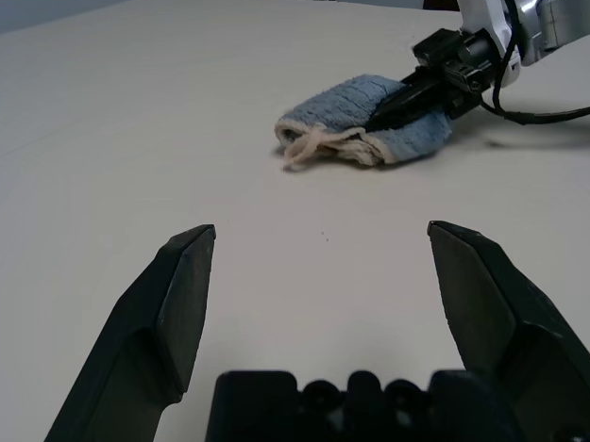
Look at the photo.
1. The point at x=196, y=203 — depth (centimetres)? Roughly is fine.
30 cm
2. The point at x=427, y=319 — depth (centimetres)? Roughly is fine.
21 cm
3. The point at x=279, y=416 — depth (centimetres)? Roughly is fine.
6 cm
4. The point at x=503, y=193 — depth (centimetres)? Roughly is fine.
29 cm
